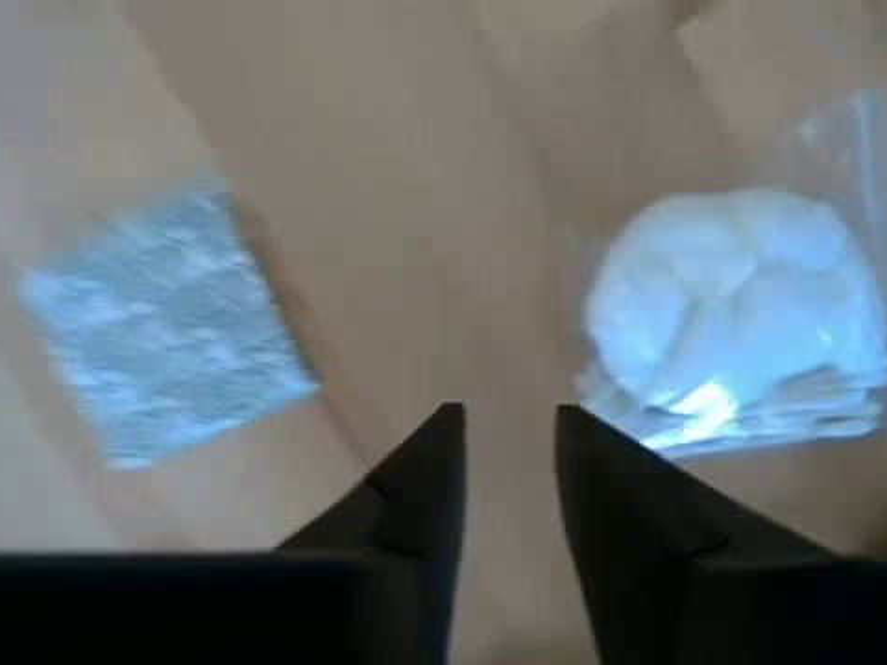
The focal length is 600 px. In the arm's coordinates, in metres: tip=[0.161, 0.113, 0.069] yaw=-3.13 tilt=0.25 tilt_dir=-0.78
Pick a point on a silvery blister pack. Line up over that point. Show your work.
Silvery blister pack: at (167, 342)
Going straight down, the gripper lands at: (540, 342)
Error right in the image ~ -0.131 m
Error up in the image ~ -0.004 m
Image right, in the arm's axes = (cos(yaw), sin(yaw)) = (cos(-3.13), sin(-3.13)) = (-1.000, -0.012)
Image up, in the arm's axes = (-sin(yaw), cos(yaw)) = (0.012, -1.000)
Move = error right * image right + error up * image up = -0.131 * (-1.000, -0.012) + (-0.004) * (0.012, -1.000) = (0.131, 0.006) m
Goal = tip + move = (0.161, 0.113) + (0.131, 0.006) = (0.292, 0.119) m
Distance to move = sqrt(0.131**2 + 0.006**2) = 0.131 m
Lined up before the move (within 0.02 m)? 0.131 >= 0.02, so no
